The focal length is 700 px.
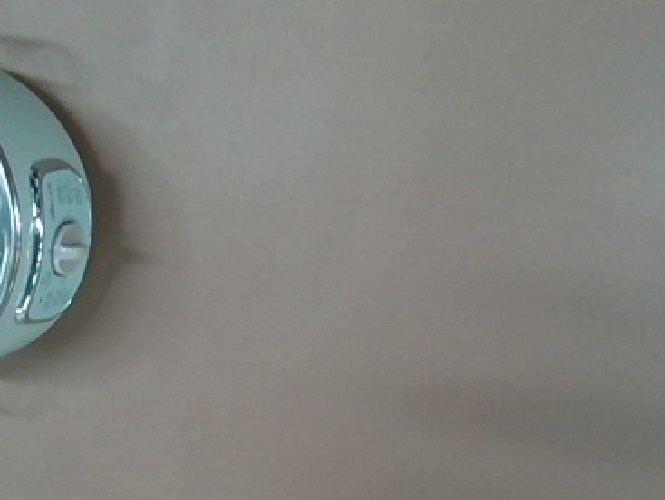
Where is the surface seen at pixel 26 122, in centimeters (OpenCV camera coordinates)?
(-22.1, -9.1, 51.1)

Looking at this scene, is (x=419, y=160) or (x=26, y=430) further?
(x=26, y=430)

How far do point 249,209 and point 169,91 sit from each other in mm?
115

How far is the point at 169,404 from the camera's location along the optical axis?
23.89 inches

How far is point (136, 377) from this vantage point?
0.607m

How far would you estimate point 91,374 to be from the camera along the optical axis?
610mm

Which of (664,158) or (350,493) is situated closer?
(664,158)

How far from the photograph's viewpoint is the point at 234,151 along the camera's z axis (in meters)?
0.583

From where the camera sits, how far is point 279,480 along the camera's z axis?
605 millimetres

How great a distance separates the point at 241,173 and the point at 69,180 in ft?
0.446

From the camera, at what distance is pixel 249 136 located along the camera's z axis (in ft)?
1.908

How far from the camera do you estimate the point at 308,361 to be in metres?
0.593

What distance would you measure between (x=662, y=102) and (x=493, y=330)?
218 millimetres

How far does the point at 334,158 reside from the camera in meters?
0.578

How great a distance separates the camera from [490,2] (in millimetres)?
558

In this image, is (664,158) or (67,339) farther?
(67,339)

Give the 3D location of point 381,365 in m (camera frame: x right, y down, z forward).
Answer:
(0.041, 0.098, 0.589)

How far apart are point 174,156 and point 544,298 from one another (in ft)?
1.065

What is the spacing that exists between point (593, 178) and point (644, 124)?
0.055 metres

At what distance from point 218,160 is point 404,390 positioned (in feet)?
0.811

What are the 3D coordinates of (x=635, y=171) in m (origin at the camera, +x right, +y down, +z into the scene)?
(0.237, -0.061, 0.560)
